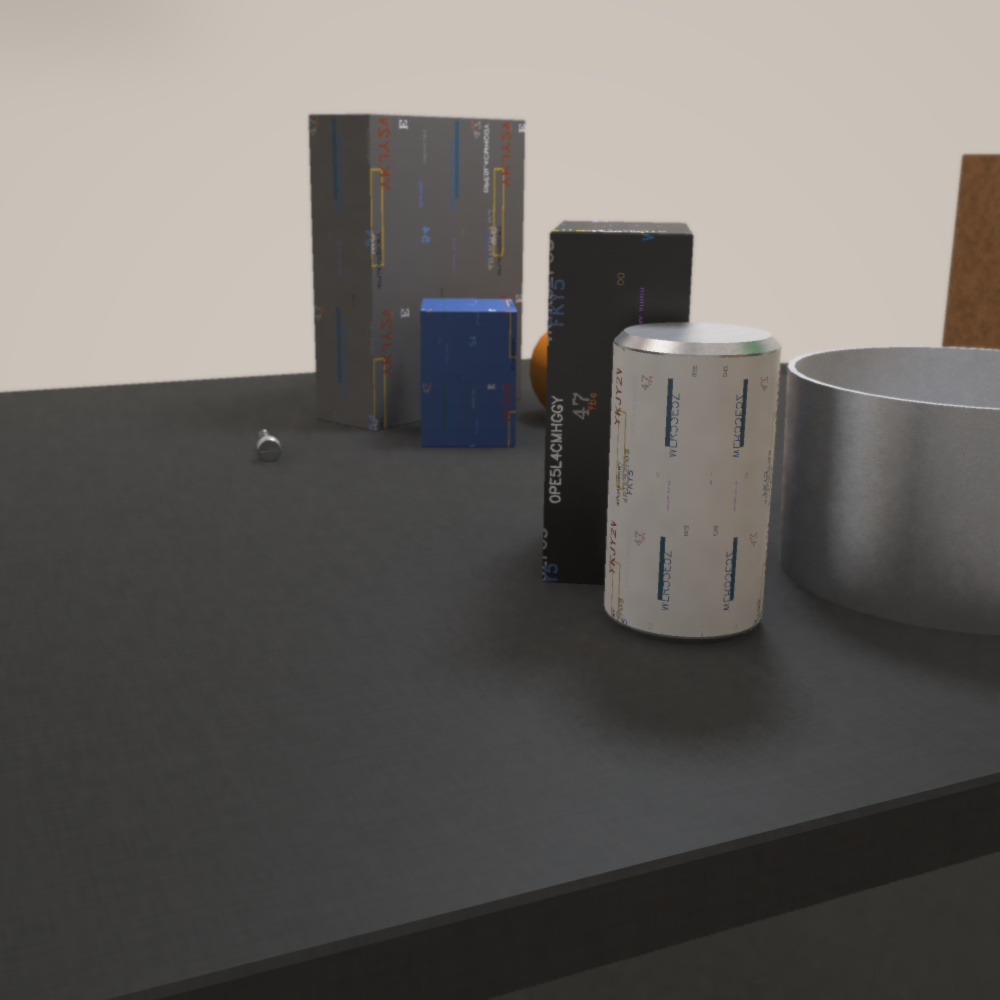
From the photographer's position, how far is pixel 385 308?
0.863 meters

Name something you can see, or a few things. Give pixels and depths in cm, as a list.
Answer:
- box (405, 247): 86.7 cm
- bolt (268, 447): 78.6 cm

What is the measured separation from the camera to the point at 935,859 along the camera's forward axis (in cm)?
39.8

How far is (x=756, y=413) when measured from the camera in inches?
18.99

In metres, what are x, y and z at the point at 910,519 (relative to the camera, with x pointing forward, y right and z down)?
(0.519, 0.170, 0.008)

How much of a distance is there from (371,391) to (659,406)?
421mm

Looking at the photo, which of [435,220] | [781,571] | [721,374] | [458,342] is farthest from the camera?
[435,220]

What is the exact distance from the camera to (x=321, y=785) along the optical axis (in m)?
0.390

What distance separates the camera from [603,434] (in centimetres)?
55.4

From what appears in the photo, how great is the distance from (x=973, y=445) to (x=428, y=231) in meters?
0.481

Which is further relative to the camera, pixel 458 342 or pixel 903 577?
pixel 458 342

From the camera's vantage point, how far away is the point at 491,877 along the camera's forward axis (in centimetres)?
34.2

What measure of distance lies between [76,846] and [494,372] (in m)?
0.514

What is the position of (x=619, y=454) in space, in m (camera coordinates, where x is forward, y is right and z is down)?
(0.500, 0.048, -0.018)

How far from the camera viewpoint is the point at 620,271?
53.4 cm

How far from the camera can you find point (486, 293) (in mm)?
942

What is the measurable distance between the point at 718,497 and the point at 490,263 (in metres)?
0.496

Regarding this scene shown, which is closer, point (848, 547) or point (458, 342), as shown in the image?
point (848, 547)
